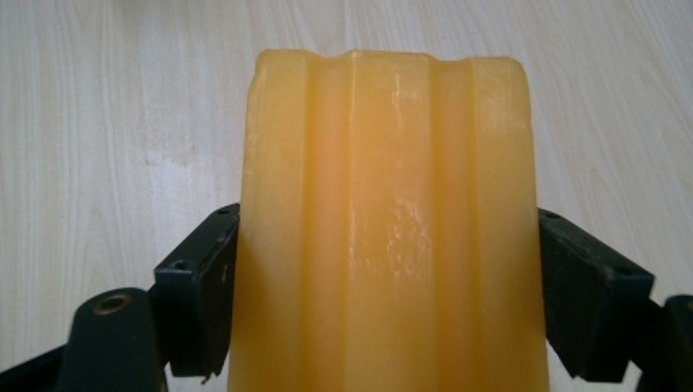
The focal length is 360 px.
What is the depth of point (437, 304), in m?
0.076
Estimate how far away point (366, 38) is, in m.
0.279
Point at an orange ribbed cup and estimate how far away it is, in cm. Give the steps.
Position in the image: (384, 227)
Edges: (241, 220), (536, 220)
Span in the image = 536 - 241 = 295 px
Physical span: about 6.7 cm
Distance = focal length * physical span / span in the image = 360 * 6.7 / 295 = 8.2 cm
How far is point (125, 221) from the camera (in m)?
0.239
